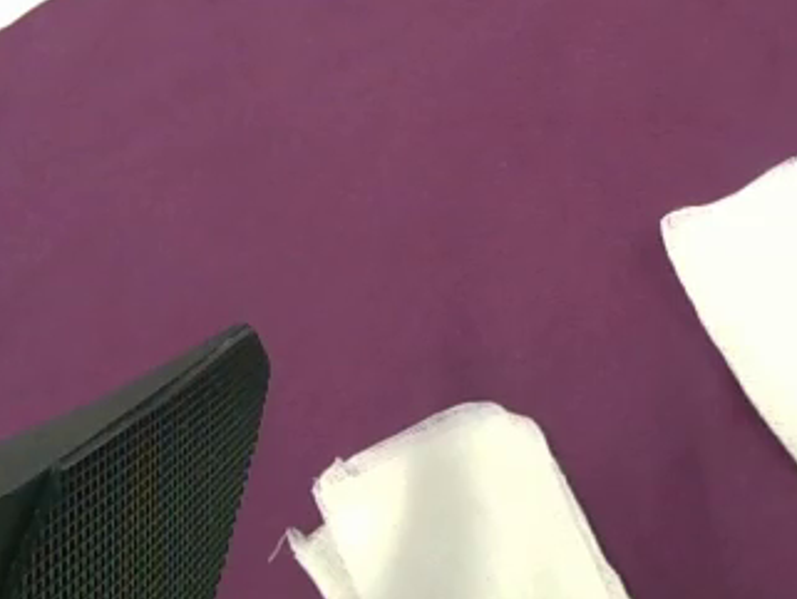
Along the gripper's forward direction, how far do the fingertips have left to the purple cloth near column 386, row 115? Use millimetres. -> ~124 mm
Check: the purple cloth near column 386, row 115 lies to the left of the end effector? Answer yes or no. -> yes
